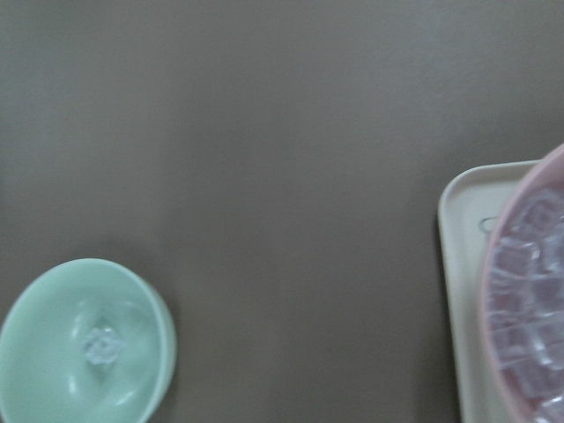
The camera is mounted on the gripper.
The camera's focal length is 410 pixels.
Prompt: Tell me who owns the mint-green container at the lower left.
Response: I can't tell from the photo who owns it.

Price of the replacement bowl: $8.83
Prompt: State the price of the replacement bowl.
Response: The replacement bowl costs $8.83.

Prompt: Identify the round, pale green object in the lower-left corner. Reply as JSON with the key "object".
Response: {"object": "bowl or cup"}

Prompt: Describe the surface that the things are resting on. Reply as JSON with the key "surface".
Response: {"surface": "plain, smooth grey-brown surface, like a tabletop"}

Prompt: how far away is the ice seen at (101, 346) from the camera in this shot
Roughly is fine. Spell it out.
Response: thirty-two centimetres

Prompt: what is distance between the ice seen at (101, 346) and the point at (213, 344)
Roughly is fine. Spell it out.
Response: nine centimetres

